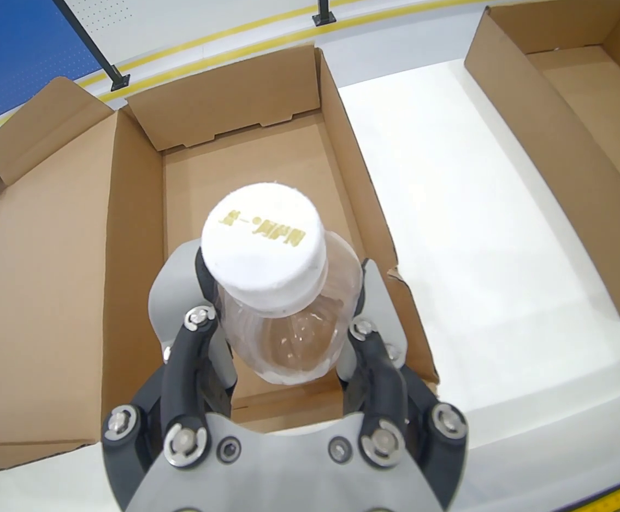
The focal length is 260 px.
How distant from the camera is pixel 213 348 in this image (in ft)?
0.29

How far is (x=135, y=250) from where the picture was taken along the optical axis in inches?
8.97

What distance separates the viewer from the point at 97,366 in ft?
0.54

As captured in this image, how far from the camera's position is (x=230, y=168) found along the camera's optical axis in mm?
293

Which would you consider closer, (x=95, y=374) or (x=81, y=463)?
(x=95, y=374)

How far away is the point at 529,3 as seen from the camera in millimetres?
265

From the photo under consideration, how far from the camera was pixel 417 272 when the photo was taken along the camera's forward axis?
23.9cm

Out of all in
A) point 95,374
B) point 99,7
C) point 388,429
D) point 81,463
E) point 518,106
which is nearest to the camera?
point 388,429

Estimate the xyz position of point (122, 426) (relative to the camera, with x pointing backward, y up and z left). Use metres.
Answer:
(-0.064, -0.046, 0.051)

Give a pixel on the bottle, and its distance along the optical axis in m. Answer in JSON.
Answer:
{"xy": [289, 340], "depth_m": 0.103}

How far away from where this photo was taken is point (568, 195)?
237 millimetres

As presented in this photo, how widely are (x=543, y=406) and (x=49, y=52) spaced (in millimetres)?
2711

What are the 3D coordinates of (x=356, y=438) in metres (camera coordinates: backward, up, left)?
(-0.060, -0.043, -0.011)

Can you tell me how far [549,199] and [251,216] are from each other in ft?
0.99

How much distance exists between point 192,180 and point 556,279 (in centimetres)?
37.0

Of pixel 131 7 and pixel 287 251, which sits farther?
pixel 131 7

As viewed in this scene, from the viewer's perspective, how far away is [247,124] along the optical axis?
0.979 feet

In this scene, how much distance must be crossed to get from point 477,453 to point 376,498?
19.9cm
